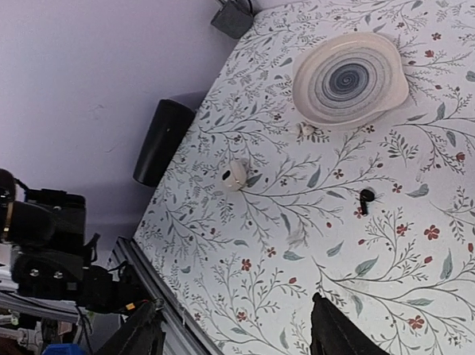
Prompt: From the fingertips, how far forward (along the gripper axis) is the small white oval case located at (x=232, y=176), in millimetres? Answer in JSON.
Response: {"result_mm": 337}

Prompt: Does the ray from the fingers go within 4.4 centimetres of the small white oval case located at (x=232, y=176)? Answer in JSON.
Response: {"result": false}

